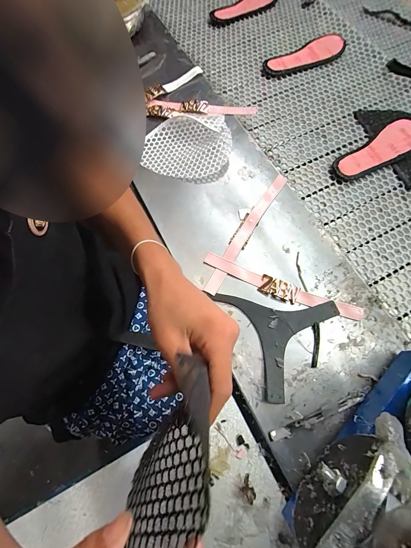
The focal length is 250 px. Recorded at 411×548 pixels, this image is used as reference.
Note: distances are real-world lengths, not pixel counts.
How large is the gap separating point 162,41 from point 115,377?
2.507ft

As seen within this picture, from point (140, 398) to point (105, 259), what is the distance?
10.27 inches

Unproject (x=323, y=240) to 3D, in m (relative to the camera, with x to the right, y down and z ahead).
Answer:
(0.196, -0.055, 0.417)

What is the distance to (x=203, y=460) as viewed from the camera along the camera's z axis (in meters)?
0.166

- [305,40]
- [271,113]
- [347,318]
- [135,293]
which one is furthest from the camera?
[305,40]

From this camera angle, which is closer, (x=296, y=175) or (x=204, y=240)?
(x=204, y=240)

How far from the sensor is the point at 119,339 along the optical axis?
428 millimetres

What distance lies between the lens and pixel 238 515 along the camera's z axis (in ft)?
1.014

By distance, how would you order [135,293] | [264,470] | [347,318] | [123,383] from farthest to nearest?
[135,293] > [123,383] > [347,318] > [264,470]

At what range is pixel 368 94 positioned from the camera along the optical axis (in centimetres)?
56.6

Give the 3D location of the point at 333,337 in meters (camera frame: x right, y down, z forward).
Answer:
(0.191, 0.095, 0.374)

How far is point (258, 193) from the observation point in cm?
45.5

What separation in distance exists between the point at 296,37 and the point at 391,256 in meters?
0.614

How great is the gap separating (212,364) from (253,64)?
2.329ft

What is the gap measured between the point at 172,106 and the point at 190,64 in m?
0.128

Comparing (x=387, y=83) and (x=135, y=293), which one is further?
(x=387, y=83)

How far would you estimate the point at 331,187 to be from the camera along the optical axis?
0.489 metres

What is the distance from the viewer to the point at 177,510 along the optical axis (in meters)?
0.166

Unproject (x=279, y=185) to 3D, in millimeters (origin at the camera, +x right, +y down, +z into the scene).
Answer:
(132, -159, 452)

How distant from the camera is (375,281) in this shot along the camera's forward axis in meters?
0.428

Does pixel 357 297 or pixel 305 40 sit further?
pixel 305 40

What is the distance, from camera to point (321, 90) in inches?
22.52

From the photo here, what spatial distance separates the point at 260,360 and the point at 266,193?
285mm
